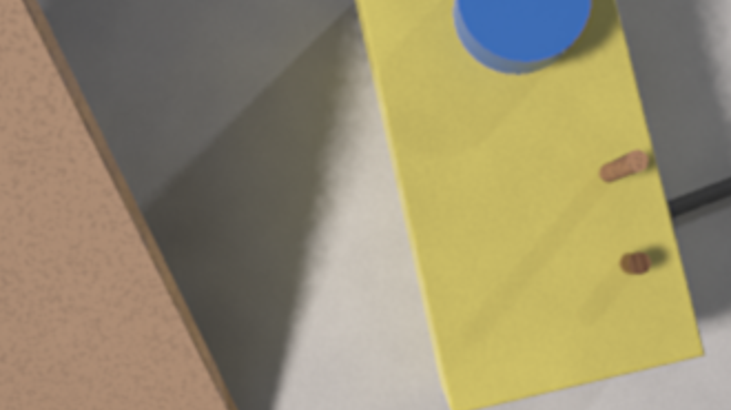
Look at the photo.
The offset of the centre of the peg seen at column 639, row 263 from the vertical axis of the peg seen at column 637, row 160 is 19 mm.
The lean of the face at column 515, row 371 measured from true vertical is 90°.
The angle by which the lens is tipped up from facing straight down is 4°.
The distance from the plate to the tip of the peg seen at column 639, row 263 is 8 mm.
